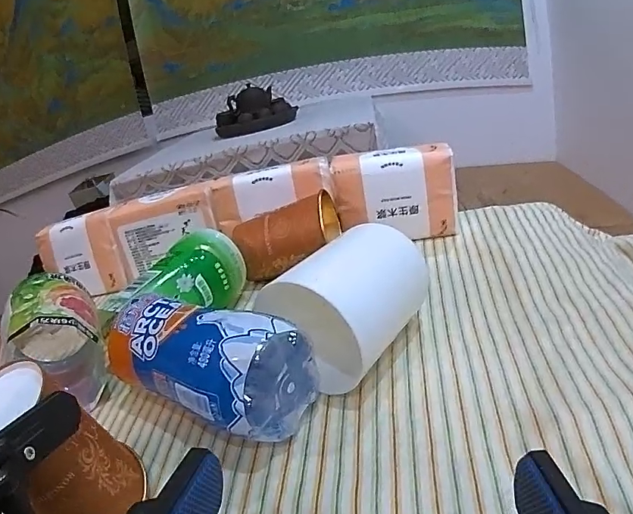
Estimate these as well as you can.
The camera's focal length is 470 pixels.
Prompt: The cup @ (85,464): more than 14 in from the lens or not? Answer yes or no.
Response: no

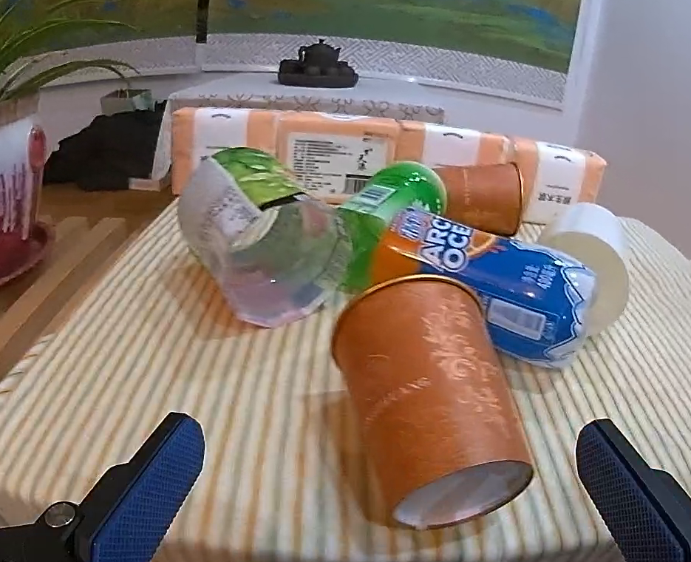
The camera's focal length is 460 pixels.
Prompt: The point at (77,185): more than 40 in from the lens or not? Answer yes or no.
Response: yes

